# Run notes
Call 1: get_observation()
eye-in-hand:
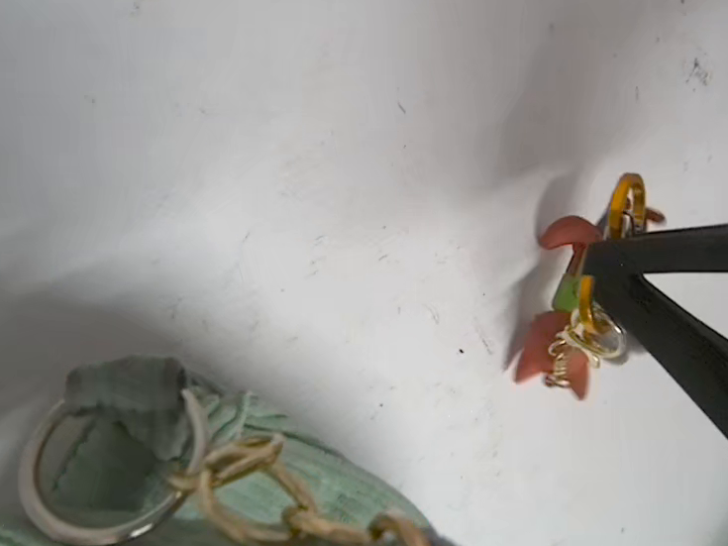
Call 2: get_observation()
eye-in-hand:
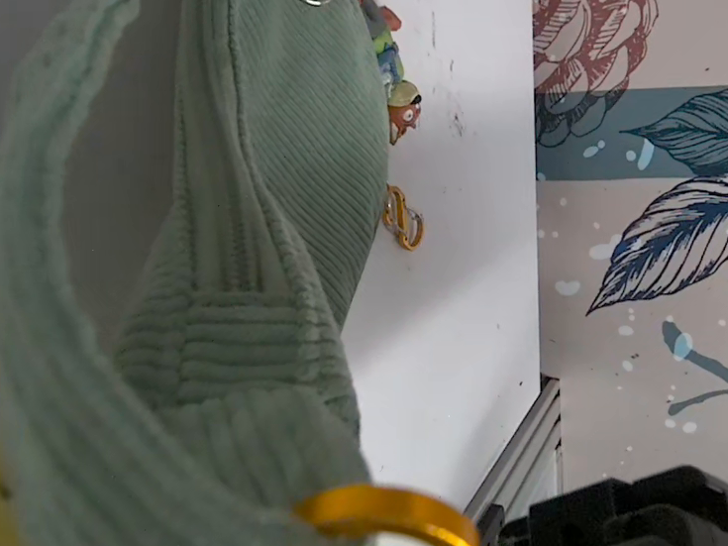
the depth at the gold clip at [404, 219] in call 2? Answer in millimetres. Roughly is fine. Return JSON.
{"answer_mm": 406}
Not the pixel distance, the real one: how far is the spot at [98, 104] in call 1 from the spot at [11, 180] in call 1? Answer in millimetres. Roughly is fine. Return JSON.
{"answer_mm": 25}
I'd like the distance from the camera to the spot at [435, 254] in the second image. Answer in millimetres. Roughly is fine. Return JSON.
{"answer_mm": 452}
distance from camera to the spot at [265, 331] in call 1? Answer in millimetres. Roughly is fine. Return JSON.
{"answer_mm": 198}
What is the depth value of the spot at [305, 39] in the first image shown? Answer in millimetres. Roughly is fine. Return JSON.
{"answer_mm": 199}
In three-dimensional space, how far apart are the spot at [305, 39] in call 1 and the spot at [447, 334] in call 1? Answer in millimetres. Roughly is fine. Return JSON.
{"answer_mm": 106}
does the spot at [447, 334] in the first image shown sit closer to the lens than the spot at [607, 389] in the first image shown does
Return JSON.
{"answer": true}
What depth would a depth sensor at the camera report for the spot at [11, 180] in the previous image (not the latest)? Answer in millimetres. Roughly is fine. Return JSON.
{"answer_mm": 160}
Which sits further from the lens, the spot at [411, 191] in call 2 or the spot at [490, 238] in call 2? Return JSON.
{"answer": "spot at [490, 238] in call 2"}
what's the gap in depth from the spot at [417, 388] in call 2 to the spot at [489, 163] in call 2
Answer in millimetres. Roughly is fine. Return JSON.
{"answer_mm": 95}
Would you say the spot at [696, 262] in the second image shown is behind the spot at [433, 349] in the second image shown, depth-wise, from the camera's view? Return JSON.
{"answer": true}
